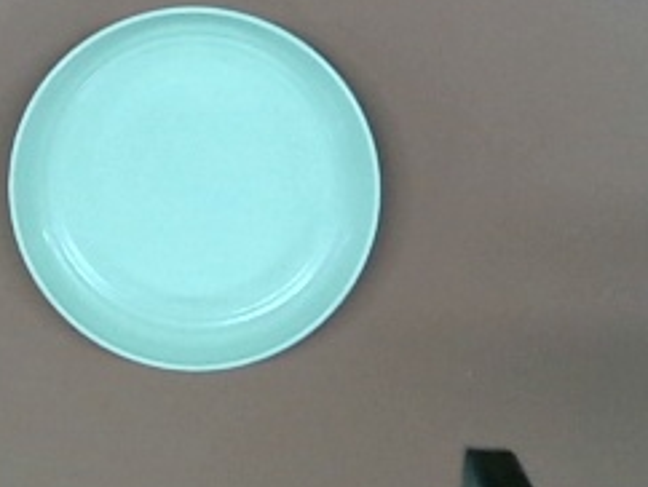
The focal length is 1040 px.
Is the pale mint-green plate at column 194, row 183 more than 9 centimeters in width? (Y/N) Y
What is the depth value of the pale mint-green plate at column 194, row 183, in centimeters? About 57.2 centimeters.
